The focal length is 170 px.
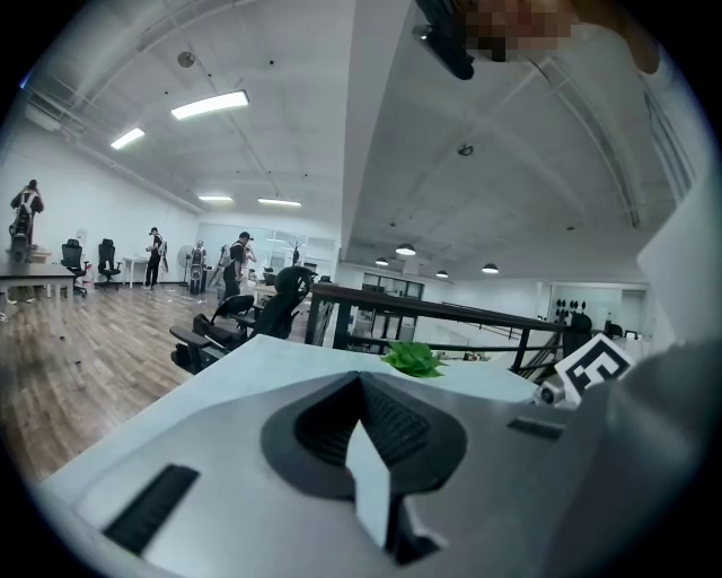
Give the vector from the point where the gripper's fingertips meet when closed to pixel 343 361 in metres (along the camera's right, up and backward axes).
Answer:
(-0.070, -0.221, -0.494)

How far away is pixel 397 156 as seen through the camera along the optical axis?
269.3 centimetres

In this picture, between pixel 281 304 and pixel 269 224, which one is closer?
pixel 281 304

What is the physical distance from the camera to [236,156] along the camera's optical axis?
2958 mm

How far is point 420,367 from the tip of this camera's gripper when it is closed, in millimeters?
332

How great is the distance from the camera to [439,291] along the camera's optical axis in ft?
24.643

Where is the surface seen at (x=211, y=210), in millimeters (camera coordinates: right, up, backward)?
(-5106, 2681, -4435)

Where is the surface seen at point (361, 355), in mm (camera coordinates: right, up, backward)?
(6, -286, -699)

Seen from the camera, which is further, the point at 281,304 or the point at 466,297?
the point at 466,297

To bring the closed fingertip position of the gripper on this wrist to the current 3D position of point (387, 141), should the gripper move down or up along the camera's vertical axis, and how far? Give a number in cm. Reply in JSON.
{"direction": "up", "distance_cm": 259.2}

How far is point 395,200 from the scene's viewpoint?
4.238 m

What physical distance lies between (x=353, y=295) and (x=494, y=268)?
567.8 centimetres

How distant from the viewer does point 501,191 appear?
9.058 feet

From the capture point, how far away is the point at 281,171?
12.198 feet

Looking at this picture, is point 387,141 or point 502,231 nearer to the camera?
point 387,141

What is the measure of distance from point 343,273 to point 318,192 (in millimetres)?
3707

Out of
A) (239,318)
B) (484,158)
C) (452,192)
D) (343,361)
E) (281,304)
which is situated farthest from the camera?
(452,192)

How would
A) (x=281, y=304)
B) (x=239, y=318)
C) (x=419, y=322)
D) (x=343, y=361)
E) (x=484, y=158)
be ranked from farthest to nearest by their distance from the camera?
(x=419, y=322) > (x=484, y=158) > (x=239, y=318) > (x=281, y=304) > (x=343, y=361)

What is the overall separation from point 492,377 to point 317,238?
5.573 metres

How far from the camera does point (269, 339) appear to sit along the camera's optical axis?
0.648 m

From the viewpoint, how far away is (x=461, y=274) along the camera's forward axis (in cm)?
637.2

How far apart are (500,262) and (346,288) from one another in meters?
6.837

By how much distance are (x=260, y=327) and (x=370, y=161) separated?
142.27 inches

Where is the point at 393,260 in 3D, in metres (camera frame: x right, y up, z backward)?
(1.435, 1.234, -7.284)

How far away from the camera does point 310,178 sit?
4070 mm

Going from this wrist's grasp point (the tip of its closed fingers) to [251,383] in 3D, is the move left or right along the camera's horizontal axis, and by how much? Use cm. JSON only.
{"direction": "left", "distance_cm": 28.1}

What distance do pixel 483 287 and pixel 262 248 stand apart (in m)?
8.262
